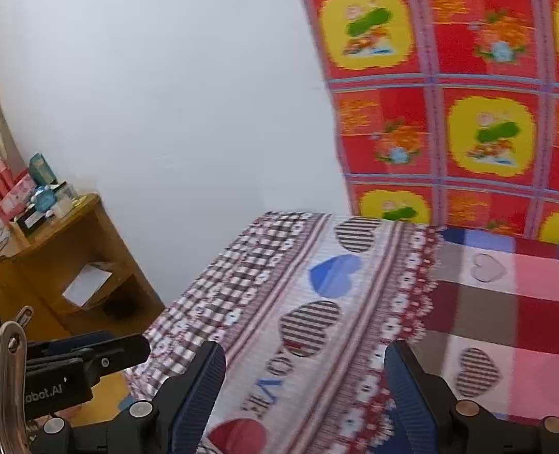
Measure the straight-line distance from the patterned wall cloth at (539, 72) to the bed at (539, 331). approx. 29.5 centimeters
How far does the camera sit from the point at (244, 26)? approx. 41.9 centimeters
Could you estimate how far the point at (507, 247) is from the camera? approx. 35.8 centimeters
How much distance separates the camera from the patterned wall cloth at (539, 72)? approx. 24.1 centimeters
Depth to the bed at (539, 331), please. approx. 24.4 centimeters
